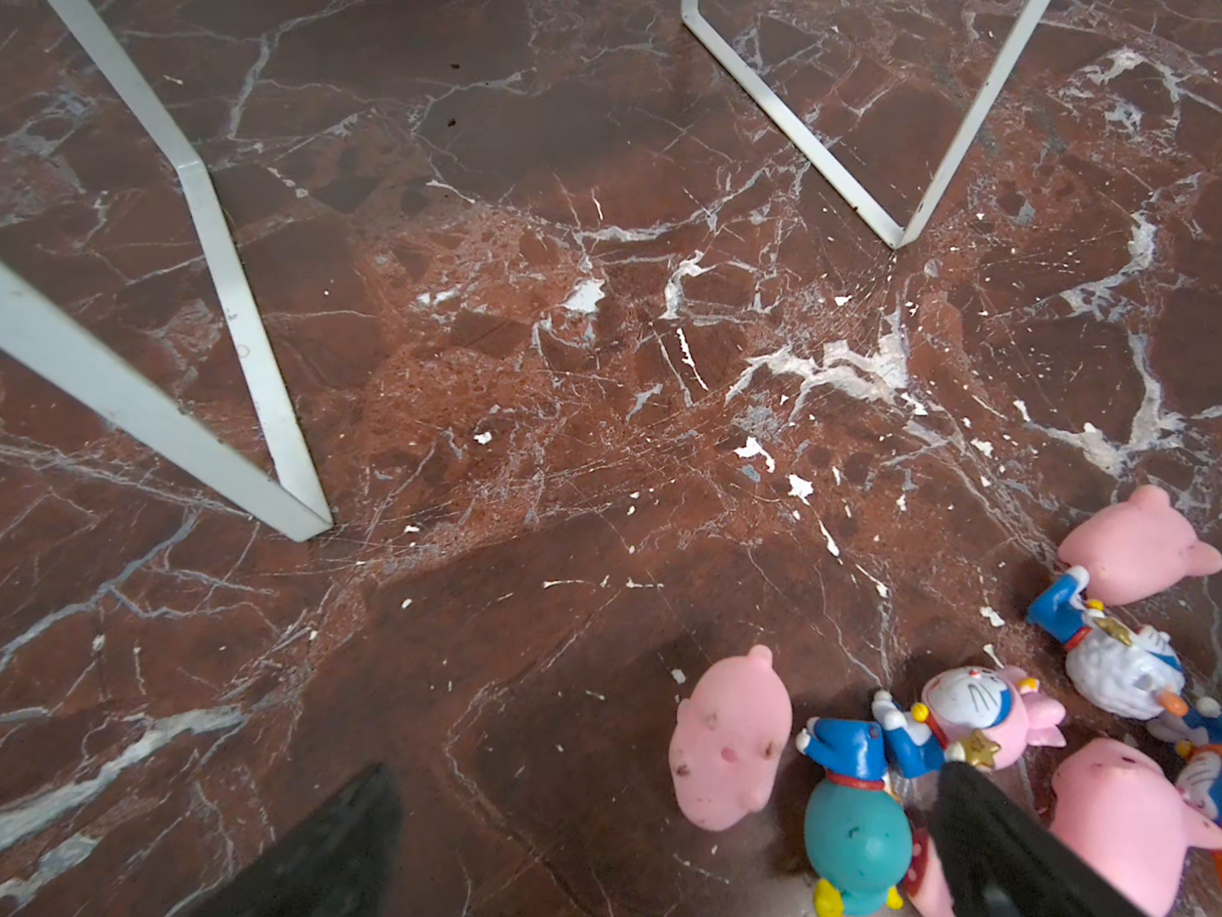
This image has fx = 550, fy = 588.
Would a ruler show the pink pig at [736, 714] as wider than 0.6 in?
yep

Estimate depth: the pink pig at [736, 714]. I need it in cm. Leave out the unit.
15.1

